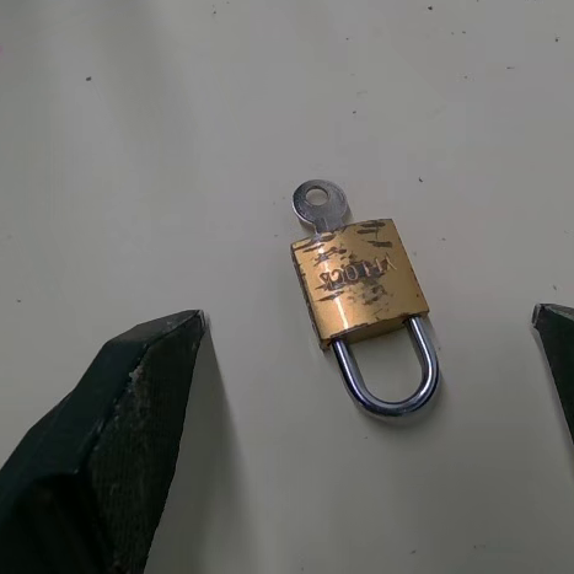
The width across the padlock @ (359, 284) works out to 0.023 m.
